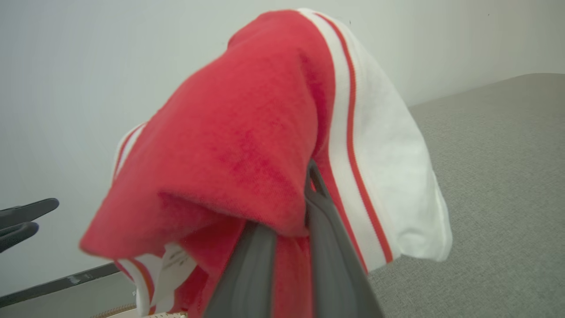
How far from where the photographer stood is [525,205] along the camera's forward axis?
0.722ft

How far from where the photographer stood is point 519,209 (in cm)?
21.9

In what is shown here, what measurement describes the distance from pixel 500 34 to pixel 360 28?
1.672 ft

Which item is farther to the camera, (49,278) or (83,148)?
(49,278)

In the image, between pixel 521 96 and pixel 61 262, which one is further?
pixel 61 262

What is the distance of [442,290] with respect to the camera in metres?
0.18

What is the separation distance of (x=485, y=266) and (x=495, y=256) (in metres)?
0.01

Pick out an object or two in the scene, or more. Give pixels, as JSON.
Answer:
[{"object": "small white tag", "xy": [174, 261]}]

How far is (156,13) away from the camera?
0.44 meters

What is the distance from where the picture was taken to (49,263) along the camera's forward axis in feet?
2.15

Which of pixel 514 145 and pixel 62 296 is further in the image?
pixel 62 296

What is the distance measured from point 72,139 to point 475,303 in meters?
0.77

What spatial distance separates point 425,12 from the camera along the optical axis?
561 millimetres

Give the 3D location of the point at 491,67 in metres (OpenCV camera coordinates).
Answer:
(0.707, -0.304, 0.709)

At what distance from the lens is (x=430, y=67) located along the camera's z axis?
651mm

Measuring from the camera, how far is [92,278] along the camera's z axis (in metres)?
0.68

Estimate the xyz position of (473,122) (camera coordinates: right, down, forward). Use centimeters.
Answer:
(32.7, -5.9, 36.5)

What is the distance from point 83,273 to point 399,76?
1.19 m
